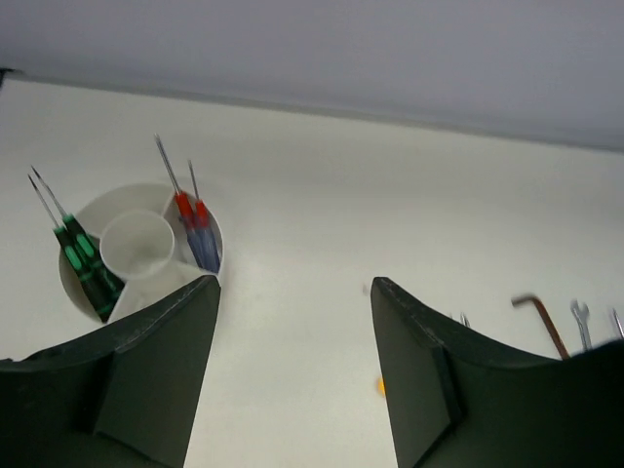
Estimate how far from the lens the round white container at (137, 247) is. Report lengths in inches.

Roughly 13.7 inches

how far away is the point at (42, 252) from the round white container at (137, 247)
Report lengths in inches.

Roughly 6.4 inches

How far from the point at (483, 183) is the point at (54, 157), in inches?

Roughly 22.9 inches

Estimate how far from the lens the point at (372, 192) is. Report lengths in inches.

Roughly 20.7 inches

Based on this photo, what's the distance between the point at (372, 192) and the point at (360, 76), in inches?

Roughly 6.2 inches

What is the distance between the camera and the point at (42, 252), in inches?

Roughly 16.8 inches

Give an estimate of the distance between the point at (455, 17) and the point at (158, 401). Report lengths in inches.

Roughly 19.2 inches

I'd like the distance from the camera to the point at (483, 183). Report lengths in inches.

Roughly 22.1 inches

